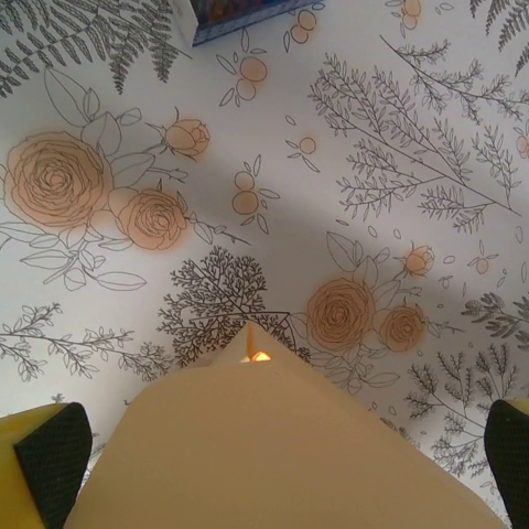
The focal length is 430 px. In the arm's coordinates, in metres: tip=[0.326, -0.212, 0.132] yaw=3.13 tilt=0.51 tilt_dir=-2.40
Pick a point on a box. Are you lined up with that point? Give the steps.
Box: at (204, 21)
Where the gripper would land: (190, 314)
Error right in the image ≈ 0.005 m
Error up in the image ≈ 0.119 m
Image right, in the arm's axes = (cos(yaw), sin(yaw)) = (cos(3.13), sin(3.13)) = (-1.000, 0.012)
Image up, in the arm's axes = (-sin(yaw), cos(yaw)) = (-0.012, -1.000)
Move = error right × image right + error up × image up = 0.005 × (-1.000, 0.012) + 0.119 × (-0.012, -1.000) = (-0.006, -0.119) m
New position = tip + move = (0.326, -0.212) + (-0.006, -0.119) = (0.320, -0.331) m
Distance to move = √((-0.006)² + (-0.119)²) = 0.119 m
Lined up (within 0.02 m)? 0.119 ≥ 0.02, so no
